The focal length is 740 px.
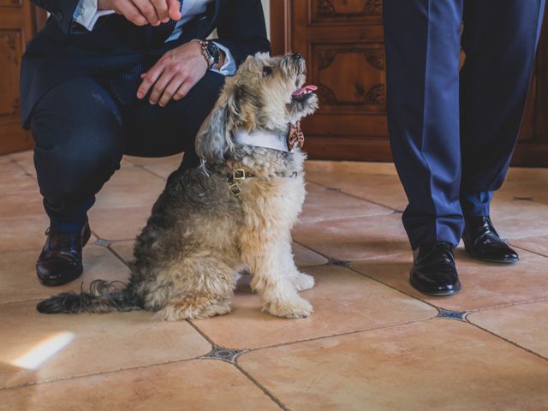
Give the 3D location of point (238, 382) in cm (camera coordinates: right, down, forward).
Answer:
(-7, 37, 154)

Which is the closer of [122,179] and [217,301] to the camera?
[217,301]

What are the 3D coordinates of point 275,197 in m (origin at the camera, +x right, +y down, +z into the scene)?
(0.00, -0.02, 1.93)

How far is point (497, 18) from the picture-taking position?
2252mm

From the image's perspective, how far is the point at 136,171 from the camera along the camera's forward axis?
14.5 ft

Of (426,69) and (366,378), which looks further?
(426,69)

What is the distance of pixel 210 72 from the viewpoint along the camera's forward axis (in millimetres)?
2402

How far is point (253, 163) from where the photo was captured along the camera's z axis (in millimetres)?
1940

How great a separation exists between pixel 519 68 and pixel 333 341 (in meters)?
1.12

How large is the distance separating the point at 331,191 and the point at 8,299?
75.3 inches

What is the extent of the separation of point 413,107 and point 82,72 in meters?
1.02

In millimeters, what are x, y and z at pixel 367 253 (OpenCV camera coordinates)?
(323, 164, 2559)

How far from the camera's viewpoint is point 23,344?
5.88ft

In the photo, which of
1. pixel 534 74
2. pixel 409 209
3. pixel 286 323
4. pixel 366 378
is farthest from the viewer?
pixel 534 74

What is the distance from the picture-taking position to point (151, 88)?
2.34 metres

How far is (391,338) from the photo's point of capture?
177 cm

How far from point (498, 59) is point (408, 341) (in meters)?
1.04

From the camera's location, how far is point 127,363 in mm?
1662

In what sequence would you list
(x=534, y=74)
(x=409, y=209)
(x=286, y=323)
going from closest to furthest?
(x=286, y=323)
(x=409, y=209)
(x=534, y=74)

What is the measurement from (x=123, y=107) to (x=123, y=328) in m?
0.80

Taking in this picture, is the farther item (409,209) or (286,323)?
(409,209)

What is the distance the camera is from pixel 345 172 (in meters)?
4.29

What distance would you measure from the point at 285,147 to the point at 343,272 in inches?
20.8
